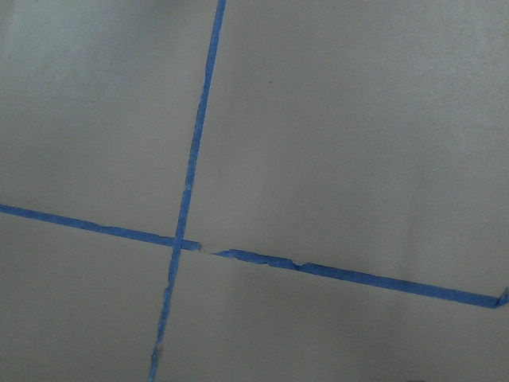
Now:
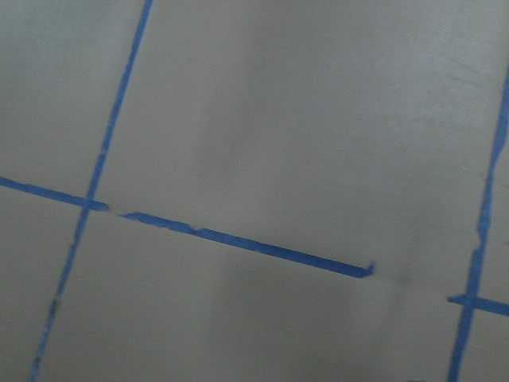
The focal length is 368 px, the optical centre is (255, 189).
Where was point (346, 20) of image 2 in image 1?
[443, 23]
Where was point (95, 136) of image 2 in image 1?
[177, 172]
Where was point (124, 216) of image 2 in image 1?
[218, 254]
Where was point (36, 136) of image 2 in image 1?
[114, 176]
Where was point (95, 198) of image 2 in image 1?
[184, 237]
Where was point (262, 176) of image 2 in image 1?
[367, 202]
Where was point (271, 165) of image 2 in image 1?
[376, 189]
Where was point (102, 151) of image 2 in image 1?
[187, 187]
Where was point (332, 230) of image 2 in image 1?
[456, 257]
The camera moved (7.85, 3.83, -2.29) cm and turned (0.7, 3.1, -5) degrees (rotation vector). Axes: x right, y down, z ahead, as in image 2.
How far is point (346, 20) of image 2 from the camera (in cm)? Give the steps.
Match in image 1: (443, 23)
Lens distortion: small
Without the rotation = (443, 23) rotated by (-0.7, -3.1, 5) degrees = (431, 48)
Parallax in x = 431 − 346 = 85 px
Pixels from centre = 431 − 255 = 176 px
Depth = (focal length × move right − pixels from centre × move ahead) / parallax = (368 × 7.85 − 176 × (-2.29)) / 85 = (2888.8 − (-403.04)) / 85 = 3291.84 / 85 = 38.7 cm
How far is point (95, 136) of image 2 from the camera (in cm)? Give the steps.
Match in image 1: (177, 172)
Lens distortion: small
Without the rotation = (177, 172) rotated by (-0.7, -3.1, 5) degrees = (158, 169)
Parallax in x = 158 − 95 = 63 px
Pixels from centre = 158 − 255 = -97 px
Depth = (focal length × move right − pixels from centre × move ahead) / parallax = (368 × 7.85 − (-97) × (-2.29)) / 63 = (2888.8 − 222.13) / 63 = 2666.67 / 63 = 42.3 cm
